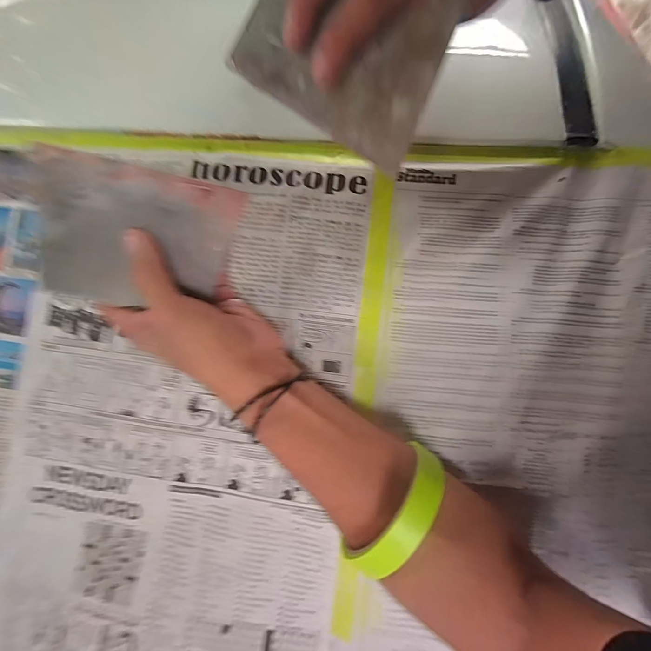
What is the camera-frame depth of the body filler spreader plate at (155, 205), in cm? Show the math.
Edges: (28, 154), (243, 208)
Real span parallel to the image plane ≈ 15.6 cm
Apparent span = sqrt((243 - 28)^2 + (208 - 154)^2) = 222 px
Focal length ≈ 320 px
Depth = focal length * real span / apparent span = 320 * 15.6 / 222 = 22.5 cm
